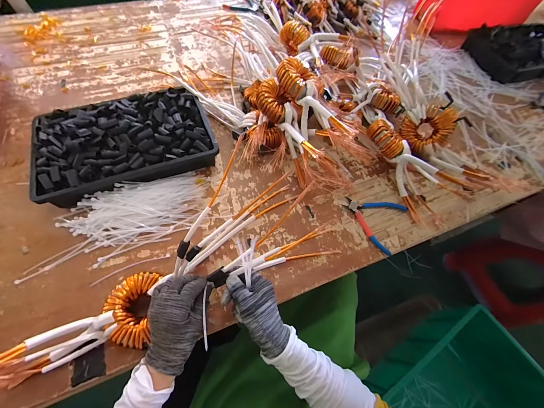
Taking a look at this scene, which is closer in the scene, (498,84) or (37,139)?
(37,139)

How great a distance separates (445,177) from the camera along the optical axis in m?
0.54

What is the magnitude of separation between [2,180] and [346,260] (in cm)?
77.7

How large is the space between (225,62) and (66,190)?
59.9cm

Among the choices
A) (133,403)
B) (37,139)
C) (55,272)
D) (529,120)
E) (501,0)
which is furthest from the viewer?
(501,0)

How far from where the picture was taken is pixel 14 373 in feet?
1.15

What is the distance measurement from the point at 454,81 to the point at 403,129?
36.4 cm

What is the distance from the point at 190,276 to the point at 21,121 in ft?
2.14

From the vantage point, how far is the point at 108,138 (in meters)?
0.50

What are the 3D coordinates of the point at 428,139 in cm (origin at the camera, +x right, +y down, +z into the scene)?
(39.3, -16.1, 59.1)

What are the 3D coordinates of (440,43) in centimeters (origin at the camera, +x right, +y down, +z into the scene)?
(64.2, -61.0, 89.6)

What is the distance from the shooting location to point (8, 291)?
42.3 centimetres

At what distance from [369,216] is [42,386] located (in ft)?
2.15

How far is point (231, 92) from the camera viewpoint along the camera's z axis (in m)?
0.70

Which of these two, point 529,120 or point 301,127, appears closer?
point 301,127

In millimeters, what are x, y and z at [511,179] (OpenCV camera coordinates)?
(590, -61, 582)

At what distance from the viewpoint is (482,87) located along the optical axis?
0.78 meters

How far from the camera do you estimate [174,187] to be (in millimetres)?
521

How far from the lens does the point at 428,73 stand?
0.79m

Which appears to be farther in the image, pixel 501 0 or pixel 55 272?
pixel 501 0

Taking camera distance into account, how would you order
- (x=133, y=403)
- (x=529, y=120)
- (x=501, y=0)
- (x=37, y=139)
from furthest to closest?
(x=501, y=0), (x=529, y=120), (x=37, y=139), (x=133, y=403)

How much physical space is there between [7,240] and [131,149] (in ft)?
0.96

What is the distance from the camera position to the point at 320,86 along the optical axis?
0.56m
